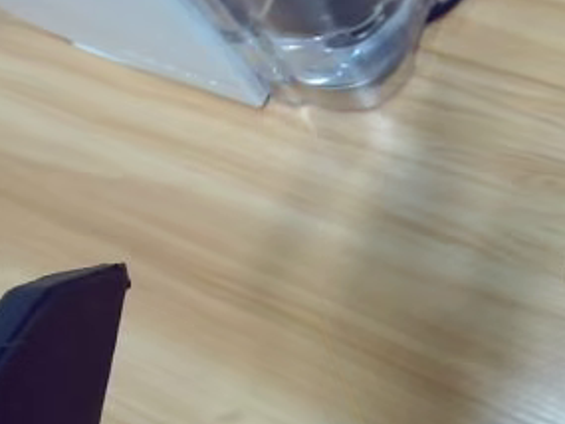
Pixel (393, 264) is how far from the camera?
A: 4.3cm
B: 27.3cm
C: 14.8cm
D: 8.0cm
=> B
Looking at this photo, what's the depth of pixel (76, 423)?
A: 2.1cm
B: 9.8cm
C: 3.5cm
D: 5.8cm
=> B
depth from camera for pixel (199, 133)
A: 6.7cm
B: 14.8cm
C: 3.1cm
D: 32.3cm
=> D
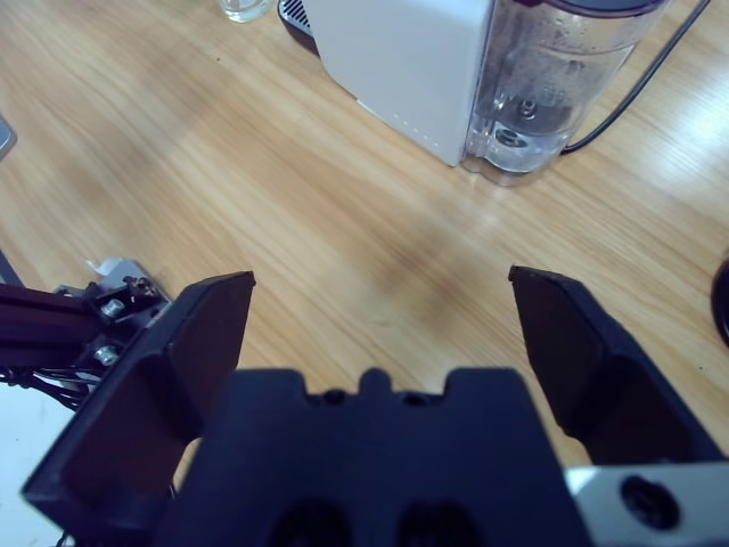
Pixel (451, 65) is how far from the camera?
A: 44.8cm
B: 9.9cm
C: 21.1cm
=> C
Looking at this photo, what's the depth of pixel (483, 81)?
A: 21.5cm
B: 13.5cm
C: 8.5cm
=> A
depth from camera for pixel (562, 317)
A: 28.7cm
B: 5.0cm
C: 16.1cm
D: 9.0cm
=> D
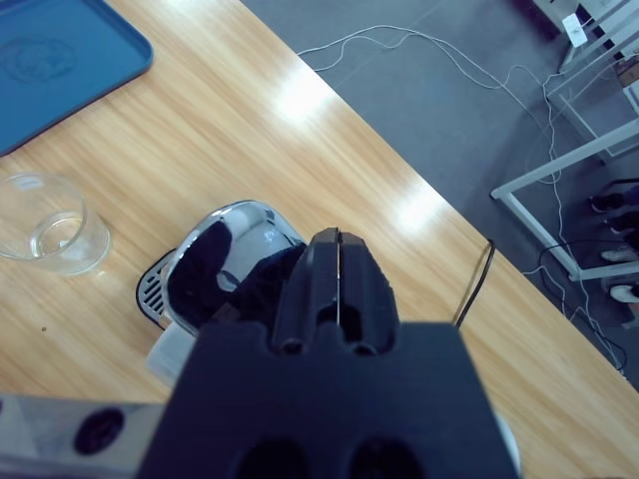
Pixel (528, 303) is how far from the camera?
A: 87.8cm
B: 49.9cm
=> B
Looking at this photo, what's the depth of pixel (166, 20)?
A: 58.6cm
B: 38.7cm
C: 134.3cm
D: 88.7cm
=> B
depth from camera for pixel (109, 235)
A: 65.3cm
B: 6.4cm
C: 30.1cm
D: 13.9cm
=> C
